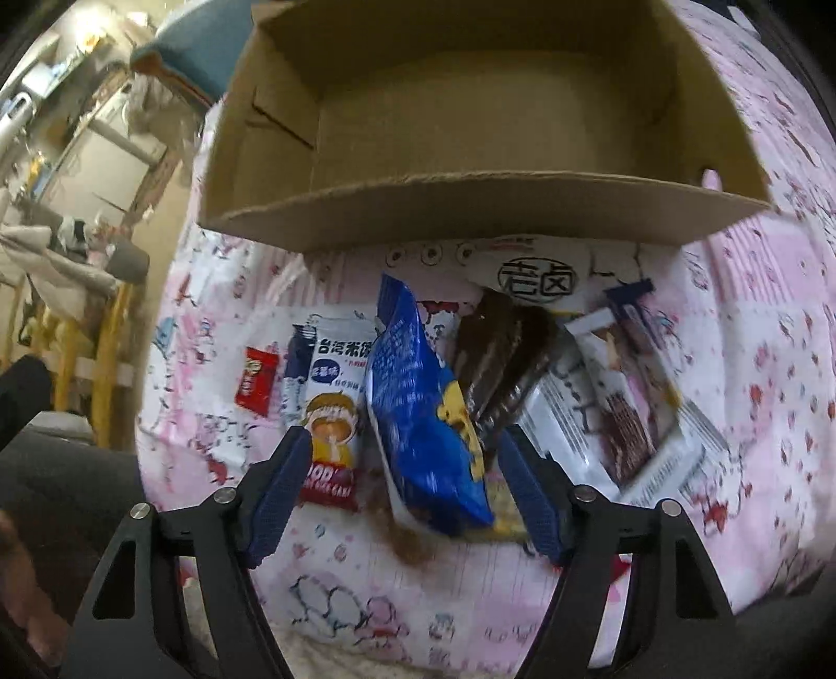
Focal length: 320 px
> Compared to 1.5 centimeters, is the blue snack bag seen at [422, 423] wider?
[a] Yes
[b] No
[a] Yes
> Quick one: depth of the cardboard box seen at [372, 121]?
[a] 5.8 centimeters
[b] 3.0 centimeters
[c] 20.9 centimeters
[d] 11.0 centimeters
[c] 20.9 centimeters
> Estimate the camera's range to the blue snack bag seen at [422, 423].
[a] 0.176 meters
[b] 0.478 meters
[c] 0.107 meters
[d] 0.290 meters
[c] 0.107 meters
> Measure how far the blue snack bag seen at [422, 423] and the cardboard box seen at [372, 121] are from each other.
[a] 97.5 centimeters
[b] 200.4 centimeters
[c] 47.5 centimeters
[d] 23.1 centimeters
[d] 23.1 centimeters
